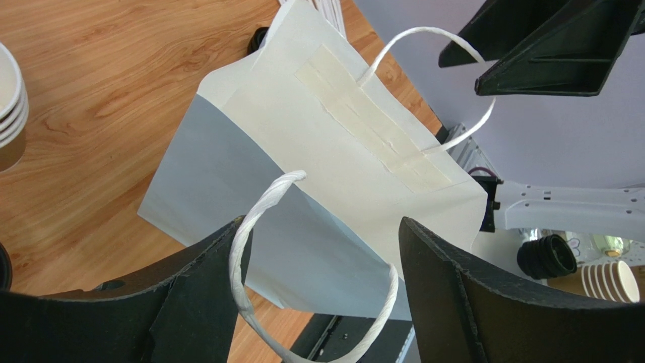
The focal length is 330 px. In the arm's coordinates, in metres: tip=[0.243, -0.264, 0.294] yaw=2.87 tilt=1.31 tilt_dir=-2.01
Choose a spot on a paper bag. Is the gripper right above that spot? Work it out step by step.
Paper bag: at (323, 231)
Where the gripper would land: (193, 278)
Gap right in the image ≈ 0.021 m
Gap up in the image ≈ 0.008 m
Image right, in the arm's axes = (cos(yaw), sin(yaw)) = (cos(2.87), sin(2.87)) = (-0.963, 0.268)
Image up, in the arm's axes = (-sin(yaw), cos(yaw)) = (-0.268, -0.963)
Move = gap right · image right + gap up · image up = 0.021 · (-0.963, 0.268) + 0.008 · (-0.268, -0.963) = (-0.022, -0.002) m
Target = tip + move = (0.243, -0.264) + (-0.022, -0.002) = (0.221, -0.266) m
Distance to move = √((-0.022)² + (-0.002)²) = 0.022 m
Lined up (within 0.02 m)? 0.022 ≥ 0.02, so no
